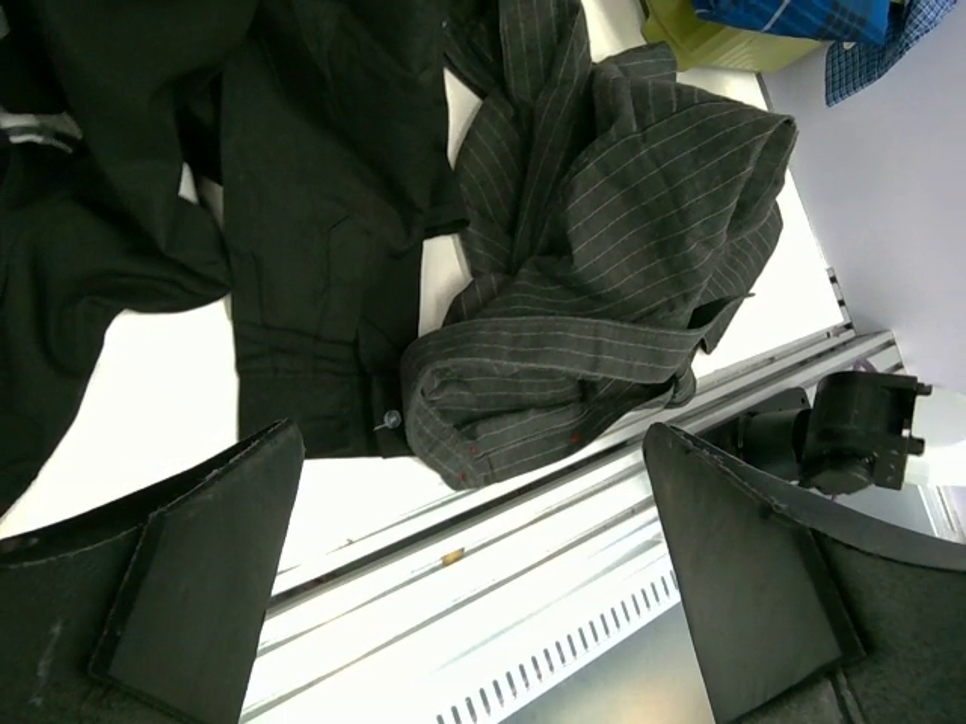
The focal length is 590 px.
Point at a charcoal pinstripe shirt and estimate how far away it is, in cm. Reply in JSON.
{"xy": [604, 272], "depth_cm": 36.5}
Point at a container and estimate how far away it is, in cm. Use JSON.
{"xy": [710, 38], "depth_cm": 56.1}
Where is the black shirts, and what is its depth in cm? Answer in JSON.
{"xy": [302, 227], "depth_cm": 34.9}
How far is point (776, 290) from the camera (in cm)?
63.4
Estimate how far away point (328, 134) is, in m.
0.334
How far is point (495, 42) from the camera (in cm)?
46.2
